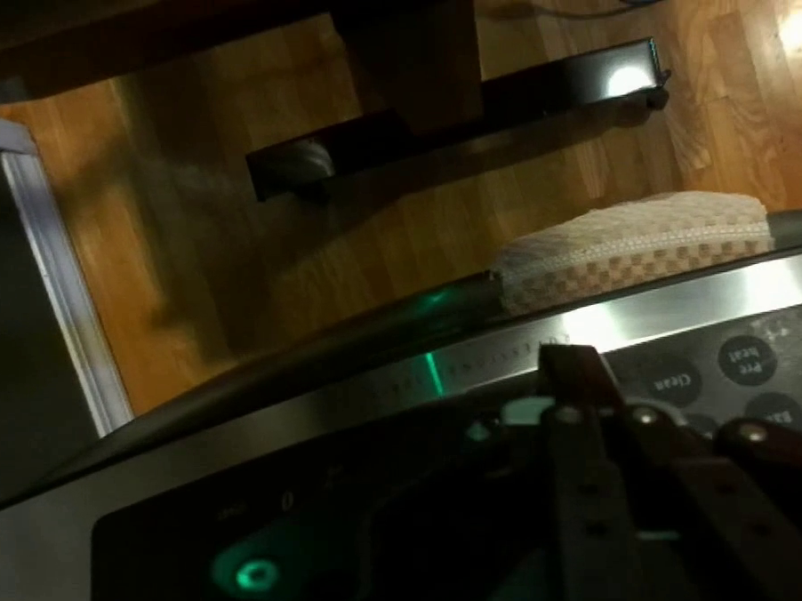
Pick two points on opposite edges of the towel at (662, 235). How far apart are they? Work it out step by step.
Physical size ≈ 15.5 cm
Edges: (495, 278), (765, 209)
Apparent size = √((765 − 495)² + (278 − 209)²) = 279 px
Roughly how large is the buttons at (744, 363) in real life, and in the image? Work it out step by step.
Physical size ≈ 1.8 cm
Edges: (733, 381), (761, 339)
Apparent size = √((761 − 733)² + (381 − 339)²) = 50 px
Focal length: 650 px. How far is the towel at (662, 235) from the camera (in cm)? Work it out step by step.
Depth = focal length × physical size ÷ apparent size = 650 × 15.5 ÷ 279 = 36.1 cm
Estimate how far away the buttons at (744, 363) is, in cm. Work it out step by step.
Depth = focal length × physical size ÷ apparent size = 650 × 1.8 ÷ 50 = 23.4 cm
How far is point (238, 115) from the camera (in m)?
1.080
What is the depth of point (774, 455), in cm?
11.0
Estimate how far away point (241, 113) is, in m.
1.079
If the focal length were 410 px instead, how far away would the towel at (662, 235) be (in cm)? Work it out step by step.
Depth = focal length × physical size ÷ apparent size = 410 × 15.5 ÷ 279 = 22.8 cm
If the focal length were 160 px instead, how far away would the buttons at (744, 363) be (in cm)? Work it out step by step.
Depth = focal length × physical size ÷ apparent size = 160 × 1.8 ÷ 50 = 5.8 cm
